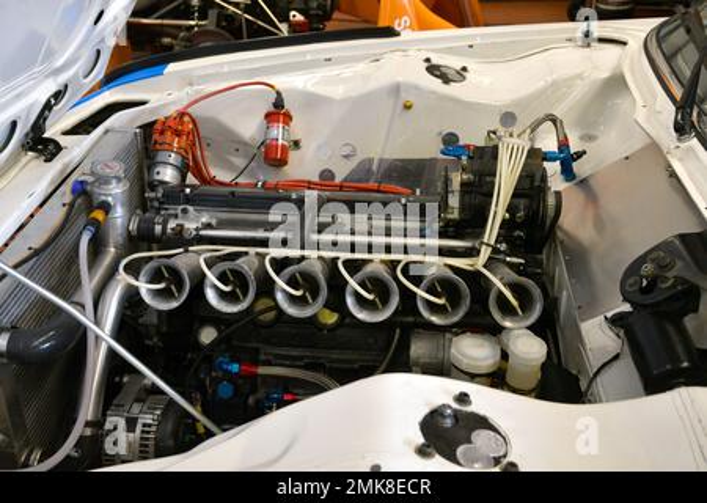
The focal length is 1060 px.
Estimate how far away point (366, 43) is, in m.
2.218
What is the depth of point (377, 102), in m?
2.090
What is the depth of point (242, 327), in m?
1.773
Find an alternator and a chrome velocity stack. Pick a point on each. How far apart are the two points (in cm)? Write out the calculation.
Alternator: pixel (132, 423), depth ≈ 165.9 cm
Chrome velocity stack: pixel (520, 294), depth ≈ 165.5 cm
Offset in the image plane ≈ 63.7 cm
Depth offset = 165.9 - 165.5 = 0.4 cm
Straight-line distance = √(offset in the image plane² + depth offset²) = √(63.7² + 0.4²) = 63.7 cm
